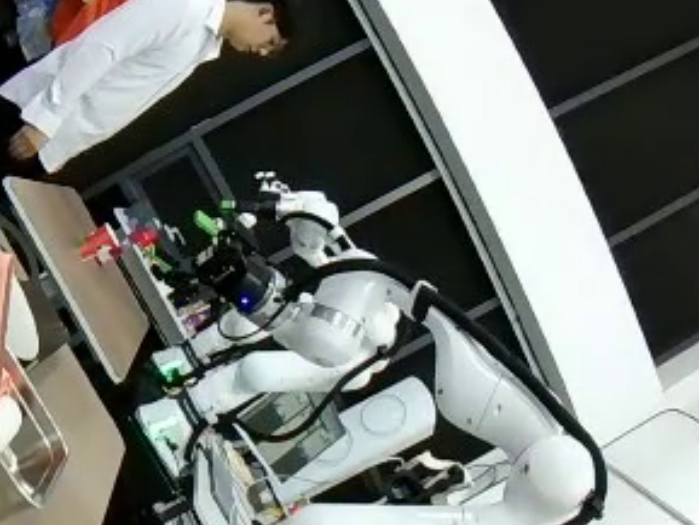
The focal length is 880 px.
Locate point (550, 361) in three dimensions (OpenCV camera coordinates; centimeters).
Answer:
(120.5, 55.9, 513.9)

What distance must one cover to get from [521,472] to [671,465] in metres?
3.735

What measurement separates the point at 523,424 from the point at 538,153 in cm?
399.3

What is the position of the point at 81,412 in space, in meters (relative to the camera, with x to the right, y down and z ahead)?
(-0.355, 0.196, 1.113)

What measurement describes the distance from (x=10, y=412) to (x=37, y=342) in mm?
349

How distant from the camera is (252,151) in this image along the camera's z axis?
17.185ft

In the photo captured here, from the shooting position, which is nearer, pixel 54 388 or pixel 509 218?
pixel 54 388

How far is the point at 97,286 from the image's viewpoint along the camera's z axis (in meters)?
2.593

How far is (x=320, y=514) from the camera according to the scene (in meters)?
1.109

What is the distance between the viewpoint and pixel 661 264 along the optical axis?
526.4 cm

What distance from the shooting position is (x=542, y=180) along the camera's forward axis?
4997 mm

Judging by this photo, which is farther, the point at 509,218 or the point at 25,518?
the point at 509,218

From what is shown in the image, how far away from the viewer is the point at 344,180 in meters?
5.264

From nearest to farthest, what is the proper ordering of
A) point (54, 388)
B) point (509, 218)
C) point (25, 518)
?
point (25, 518) < point (54, 388) < point (509, 218)

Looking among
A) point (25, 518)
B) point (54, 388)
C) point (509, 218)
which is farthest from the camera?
point (509, 218)

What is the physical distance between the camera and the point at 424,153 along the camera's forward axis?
5239 millimetres

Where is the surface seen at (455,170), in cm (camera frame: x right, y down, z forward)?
(62.5, -53.9, 509.2)

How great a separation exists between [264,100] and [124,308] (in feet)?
8.524

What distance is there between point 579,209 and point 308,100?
1697 millimetres

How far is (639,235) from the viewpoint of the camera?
5219 millimetres

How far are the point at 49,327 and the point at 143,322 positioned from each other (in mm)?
1991

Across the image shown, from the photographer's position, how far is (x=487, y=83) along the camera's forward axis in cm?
491.9
